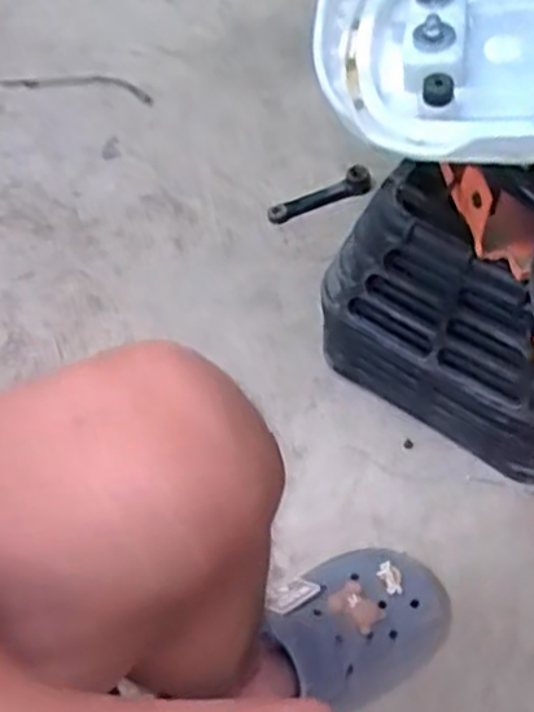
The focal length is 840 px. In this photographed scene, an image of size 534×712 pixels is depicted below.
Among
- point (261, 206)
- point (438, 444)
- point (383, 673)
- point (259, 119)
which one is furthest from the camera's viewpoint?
point (259, 119)

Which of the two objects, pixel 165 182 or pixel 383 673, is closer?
pixel 383 673

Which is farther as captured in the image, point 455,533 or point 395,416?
point 395,416

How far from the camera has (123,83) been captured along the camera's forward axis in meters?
1.044

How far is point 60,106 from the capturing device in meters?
0.991

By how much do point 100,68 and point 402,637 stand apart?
734 millimetres

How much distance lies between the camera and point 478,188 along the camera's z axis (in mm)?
612

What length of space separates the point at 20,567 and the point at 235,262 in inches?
26.51

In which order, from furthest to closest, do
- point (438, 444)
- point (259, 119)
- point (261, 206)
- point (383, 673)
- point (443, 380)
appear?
1. point (259, 119)
2. point (261, 206)
3. point (438, 444)
4. point (443, 380)
5. point (383, 673)

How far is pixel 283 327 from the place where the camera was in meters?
0.868

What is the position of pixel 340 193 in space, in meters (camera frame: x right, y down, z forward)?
(0.084, -0.179, 0.960)

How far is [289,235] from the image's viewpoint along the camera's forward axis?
37.19 inches

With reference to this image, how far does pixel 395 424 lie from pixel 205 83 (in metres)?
0.527

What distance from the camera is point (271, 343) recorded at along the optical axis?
0.857 meters

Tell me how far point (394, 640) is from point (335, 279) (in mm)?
305

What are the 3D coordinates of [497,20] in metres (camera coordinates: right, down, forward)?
(0.164, -0.236, 0.610)

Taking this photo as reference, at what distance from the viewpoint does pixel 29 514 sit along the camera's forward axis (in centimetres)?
26.9

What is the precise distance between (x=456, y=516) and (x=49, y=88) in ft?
2.146

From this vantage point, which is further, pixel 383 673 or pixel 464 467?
pixel 464 467

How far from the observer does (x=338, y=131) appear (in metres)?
1.076

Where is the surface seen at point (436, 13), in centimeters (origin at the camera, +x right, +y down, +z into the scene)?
(11.2, -22.2, 56.8)

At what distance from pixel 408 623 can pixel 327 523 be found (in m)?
0.128

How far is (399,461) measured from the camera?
77.9cm
